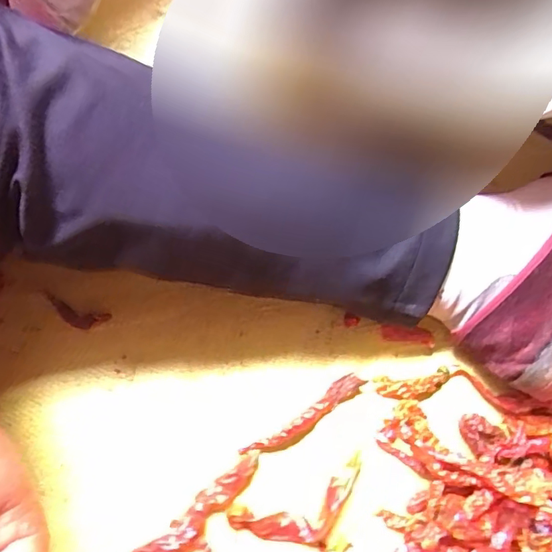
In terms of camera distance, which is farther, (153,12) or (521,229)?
(153,12)

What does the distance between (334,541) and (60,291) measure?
0.806ft

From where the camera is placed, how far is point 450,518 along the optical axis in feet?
0.975

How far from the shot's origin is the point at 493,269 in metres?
0.305

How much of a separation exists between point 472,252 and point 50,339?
0.280 m

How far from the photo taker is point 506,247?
30.2 cm

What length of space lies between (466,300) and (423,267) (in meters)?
0.038

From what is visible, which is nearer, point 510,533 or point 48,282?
point 510,533

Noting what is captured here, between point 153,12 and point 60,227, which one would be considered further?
point 153,12

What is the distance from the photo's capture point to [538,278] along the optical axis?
29.7 cm

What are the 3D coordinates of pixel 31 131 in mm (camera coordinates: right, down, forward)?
(-111, -66, 229)

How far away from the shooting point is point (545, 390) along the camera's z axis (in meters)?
0.297

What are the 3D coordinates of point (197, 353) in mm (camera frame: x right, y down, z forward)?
(-55, 54, 350)

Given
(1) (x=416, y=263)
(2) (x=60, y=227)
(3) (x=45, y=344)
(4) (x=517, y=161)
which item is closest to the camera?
(2) (x=60, y=227)

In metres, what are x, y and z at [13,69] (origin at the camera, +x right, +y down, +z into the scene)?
(-0.120, -0.094, 0.230)

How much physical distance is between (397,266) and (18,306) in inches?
9.98

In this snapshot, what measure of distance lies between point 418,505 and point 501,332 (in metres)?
0.119

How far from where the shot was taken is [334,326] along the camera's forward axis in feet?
1.143

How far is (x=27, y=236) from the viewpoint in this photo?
0.847 feet

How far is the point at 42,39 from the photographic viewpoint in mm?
251

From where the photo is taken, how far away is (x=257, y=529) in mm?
315

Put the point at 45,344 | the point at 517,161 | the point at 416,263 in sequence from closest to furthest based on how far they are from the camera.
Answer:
1. the point at 416,263
2. the point at 45,344
3. the point at 517,161

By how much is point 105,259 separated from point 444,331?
229 mm
